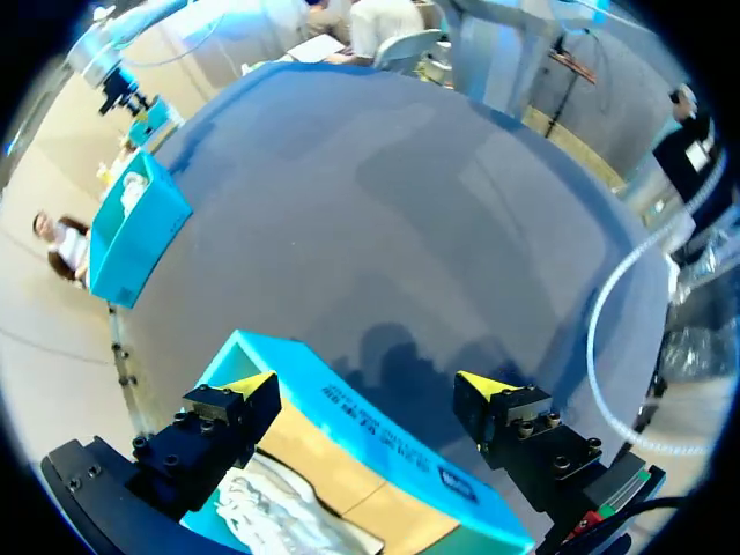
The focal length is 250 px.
Camera distance of the spot at pixel column 569, row 201? (Unit: m) Reply in plain English.
Around 0.325 meters.

Find the distance between the spot at pixel column 386, row 169 and the camera. (Unit: m) Reply in plain English.
It's 0.387 meters away.

Straight-line distance, the spot at pixel column 386, row 169 to the spot at pixel column 378, row 465? (Unit: m) Reply in plain English.
They're about 0.409 meters apart.

Distance between the spot at pixel column 545, row 161 and the spot at pixel column 569, row 201 please
(Unit: m) Reply in plain English.
0.103 meters or so.

